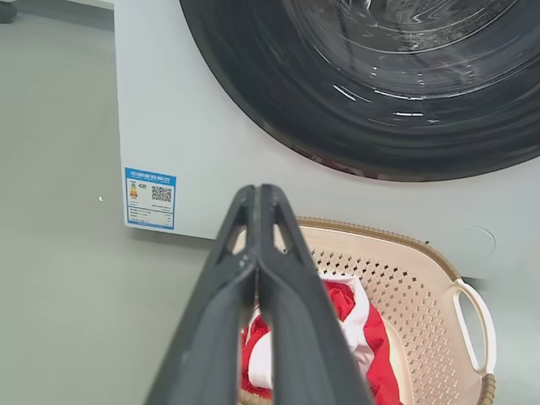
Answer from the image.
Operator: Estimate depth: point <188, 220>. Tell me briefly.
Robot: Close to 619 mm.
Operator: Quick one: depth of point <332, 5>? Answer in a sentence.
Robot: Its depth is about 438 mm.
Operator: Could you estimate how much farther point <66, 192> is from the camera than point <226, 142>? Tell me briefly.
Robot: Something like 166 mm.
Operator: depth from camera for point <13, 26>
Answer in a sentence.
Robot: It's about 1044 mm away.
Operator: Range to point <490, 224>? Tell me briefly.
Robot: Depth: 598 mm.
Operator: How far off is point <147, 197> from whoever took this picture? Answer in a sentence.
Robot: I'd estimate 594 mm.
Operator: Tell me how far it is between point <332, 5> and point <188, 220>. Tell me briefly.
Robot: approx 348 mm
